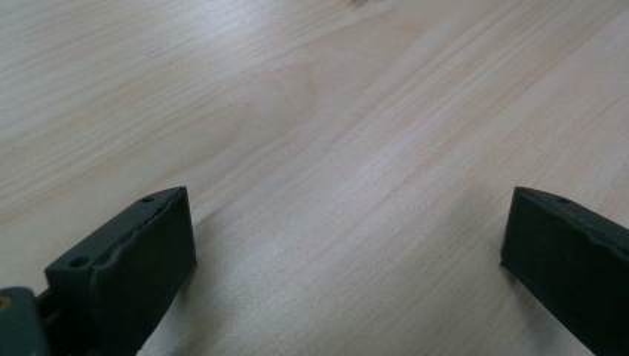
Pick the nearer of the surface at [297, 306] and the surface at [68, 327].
the surface at [68, 327]

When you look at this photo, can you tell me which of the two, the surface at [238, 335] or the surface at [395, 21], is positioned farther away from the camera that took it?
the surface at [395, 21]

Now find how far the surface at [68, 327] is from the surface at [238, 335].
1.7 in

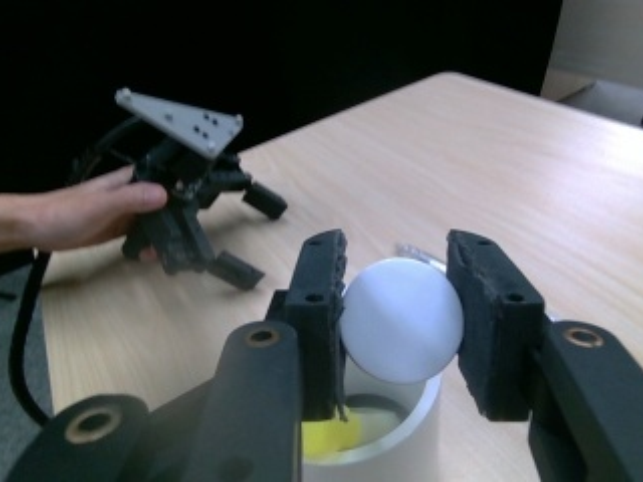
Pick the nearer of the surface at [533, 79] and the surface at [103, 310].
the surface at [103, 310]

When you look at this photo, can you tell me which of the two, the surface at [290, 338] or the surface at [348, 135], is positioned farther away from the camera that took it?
the surface at [348, 135]

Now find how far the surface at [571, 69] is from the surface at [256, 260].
58.5 in

